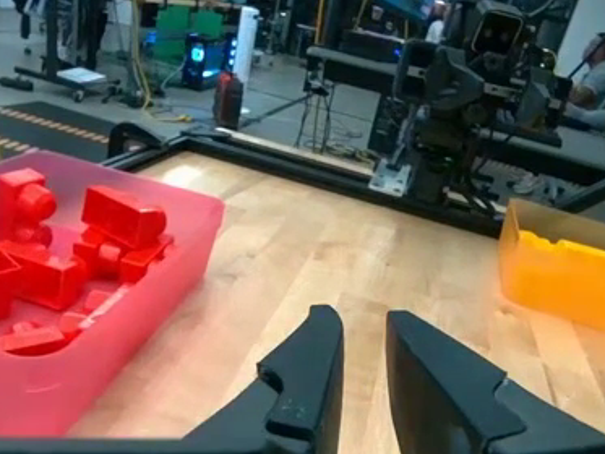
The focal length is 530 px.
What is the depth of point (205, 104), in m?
4.432
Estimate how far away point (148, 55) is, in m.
4.363
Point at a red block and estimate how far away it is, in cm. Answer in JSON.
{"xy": [133, 222], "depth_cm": 42.4}
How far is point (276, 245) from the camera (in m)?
0.564
